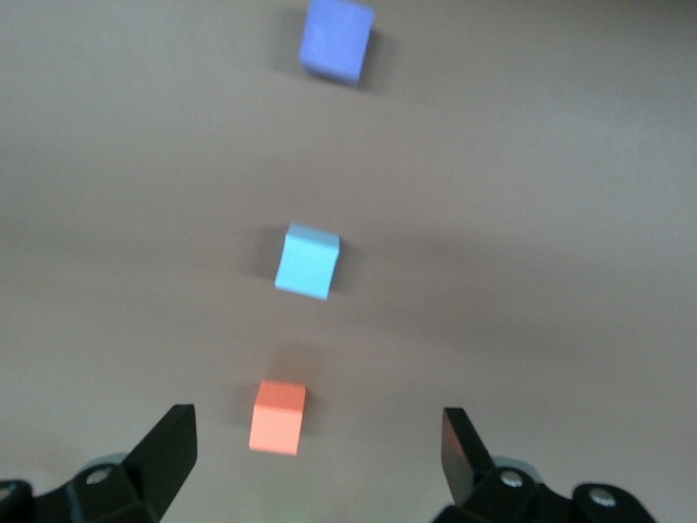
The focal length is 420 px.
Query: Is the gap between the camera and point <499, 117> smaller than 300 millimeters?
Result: No
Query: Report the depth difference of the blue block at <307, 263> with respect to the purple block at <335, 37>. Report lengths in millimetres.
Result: 63 millimeters
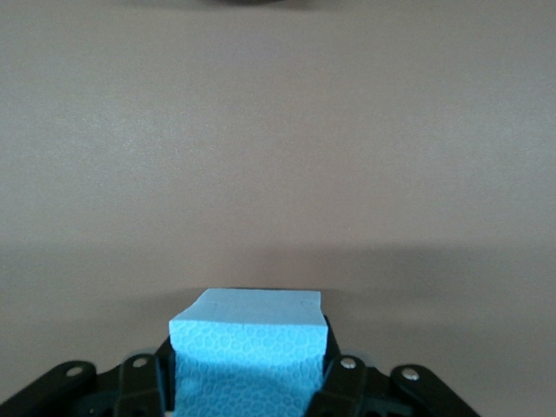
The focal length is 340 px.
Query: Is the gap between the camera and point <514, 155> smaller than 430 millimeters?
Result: Yes
